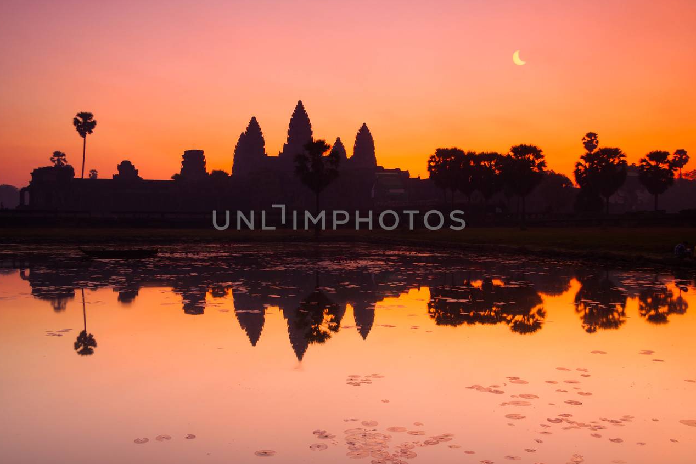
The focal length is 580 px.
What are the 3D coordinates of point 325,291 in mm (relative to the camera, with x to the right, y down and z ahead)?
(-599, 1592, 15653)

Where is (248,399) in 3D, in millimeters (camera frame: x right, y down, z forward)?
(-1141, 1910, 6705)

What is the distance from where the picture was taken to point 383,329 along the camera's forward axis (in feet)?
35.4

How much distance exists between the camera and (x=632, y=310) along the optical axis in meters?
12.6

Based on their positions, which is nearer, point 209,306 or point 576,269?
point 209,306

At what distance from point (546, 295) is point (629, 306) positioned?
7.18ft

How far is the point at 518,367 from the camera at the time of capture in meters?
8.21

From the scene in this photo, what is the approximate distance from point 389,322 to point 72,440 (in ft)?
22.4

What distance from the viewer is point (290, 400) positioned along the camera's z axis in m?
6.66

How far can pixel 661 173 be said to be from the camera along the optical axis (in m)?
71.2

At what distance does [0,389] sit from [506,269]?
59.3 ft

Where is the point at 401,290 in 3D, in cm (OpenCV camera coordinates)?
(146, 162, 1611)

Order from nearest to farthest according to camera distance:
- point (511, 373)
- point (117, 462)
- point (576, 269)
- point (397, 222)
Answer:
point (117, 462) → point (511, 373) → point (576, 269) → point (397, 222)

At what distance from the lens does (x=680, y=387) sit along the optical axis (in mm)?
7237

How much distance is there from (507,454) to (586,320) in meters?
7.01

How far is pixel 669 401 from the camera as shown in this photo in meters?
6.73

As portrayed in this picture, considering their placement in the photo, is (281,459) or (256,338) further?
(256,338)

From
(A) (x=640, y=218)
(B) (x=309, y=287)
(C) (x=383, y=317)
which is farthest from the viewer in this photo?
(A) (x=640, y=218)

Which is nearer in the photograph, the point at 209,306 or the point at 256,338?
the point at 256,338

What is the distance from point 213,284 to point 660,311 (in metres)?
11.3

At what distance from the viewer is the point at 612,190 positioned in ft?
228

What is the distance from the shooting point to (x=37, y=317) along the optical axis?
11.6 m

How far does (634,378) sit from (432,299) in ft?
23.0
